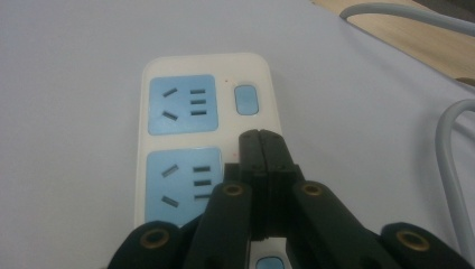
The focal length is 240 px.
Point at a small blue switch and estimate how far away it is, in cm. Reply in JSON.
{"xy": [244, 92], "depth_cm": 13.0}
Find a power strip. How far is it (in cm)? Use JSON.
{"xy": [208, 101], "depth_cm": 12.7}
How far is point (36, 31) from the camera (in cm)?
17.8
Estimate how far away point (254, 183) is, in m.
0.076
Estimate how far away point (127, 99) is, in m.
0.159
